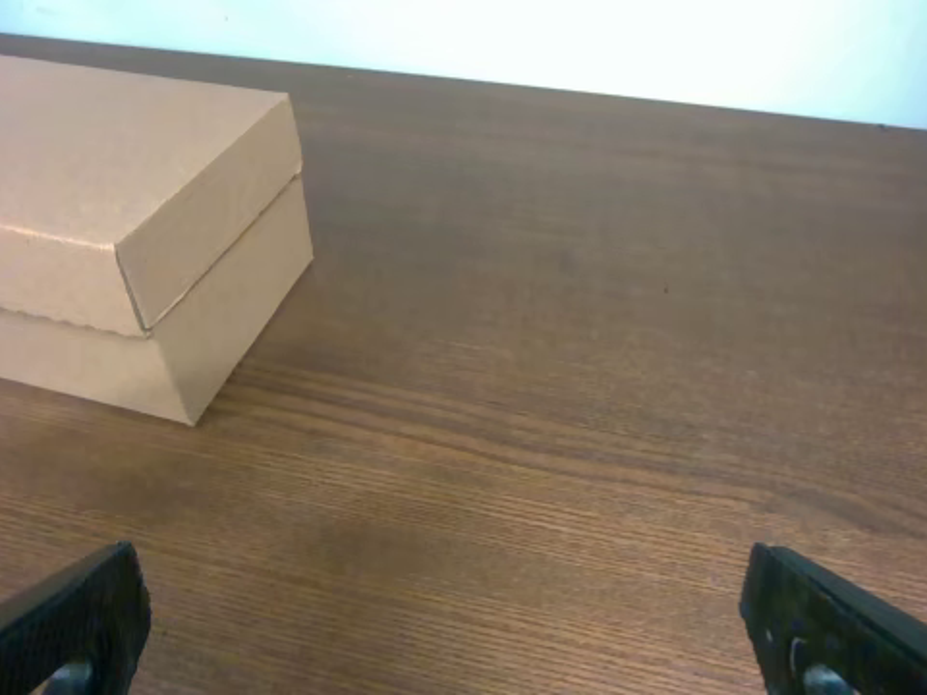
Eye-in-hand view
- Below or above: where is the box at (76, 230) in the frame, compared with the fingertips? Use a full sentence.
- The box at (76, 230) appears above the fingertips in the frame.
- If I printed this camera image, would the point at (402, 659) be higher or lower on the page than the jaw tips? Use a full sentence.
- The point at (402, 659) is lower in the camera image.
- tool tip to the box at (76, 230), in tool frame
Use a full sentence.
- In the end effector's own frame, reaching the box at (76, 230) takes a move of 13 centimeters to the left, 2 centimeters up and 14 centimeters forward.
